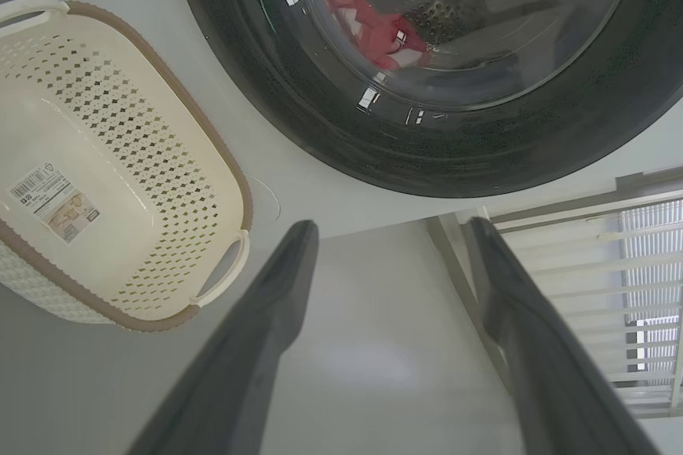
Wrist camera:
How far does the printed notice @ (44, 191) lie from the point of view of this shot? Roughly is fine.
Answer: 0.41 m
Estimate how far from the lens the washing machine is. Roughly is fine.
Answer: 0.46 m
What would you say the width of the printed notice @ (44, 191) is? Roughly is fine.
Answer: 0.05 m
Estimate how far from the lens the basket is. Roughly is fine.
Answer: 0.44 m
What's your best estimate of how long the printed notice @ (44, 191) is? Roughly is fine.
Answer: 0.08 m
